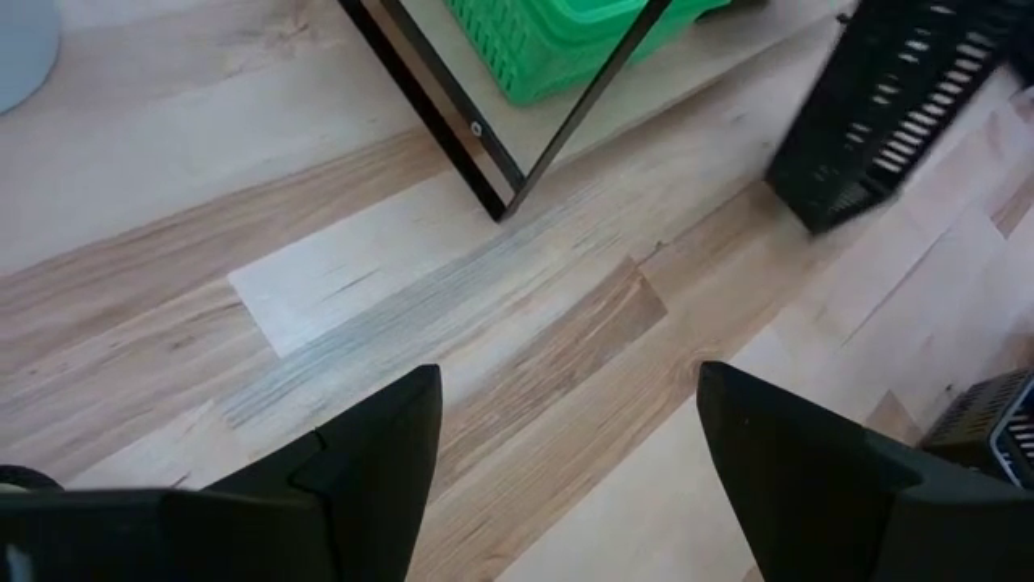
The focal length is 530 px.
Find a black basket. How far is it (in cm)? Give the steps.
Location: (921, 50)
Edges: (838, 46), (941, 131)
Apparent size = sqrt((941 - 838)**2 + (131 - 46)**2) = 134 px
Real size ~ 7.1 cm
Distance from the camera = focal length * real size / apparent size = 530 * 7.1 / 134 = 28.1 cm
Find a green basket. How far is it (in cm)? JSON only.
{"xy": [543, 41], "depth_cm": 19.8}
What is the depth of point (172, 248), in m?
0.22
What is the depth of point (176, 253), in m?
0.22
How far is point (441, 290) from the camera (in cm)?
26.0
